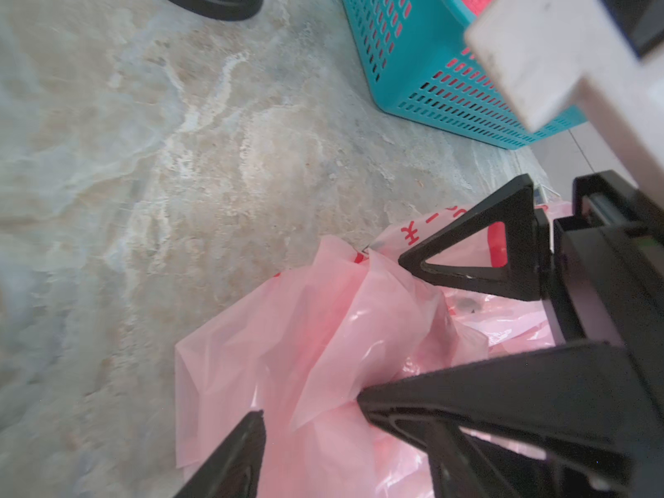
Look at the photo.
* **depth of point 73,50:** 156 mm
* **point 369,84 range from camera:** 266 mm
* **nearest to cam (point 101,442|point 161,256):** point 101,442
* **deeper object, point 531,141 vs point 88,346:** point 531,141
* **camera depth of point 43,173:** 132 mm
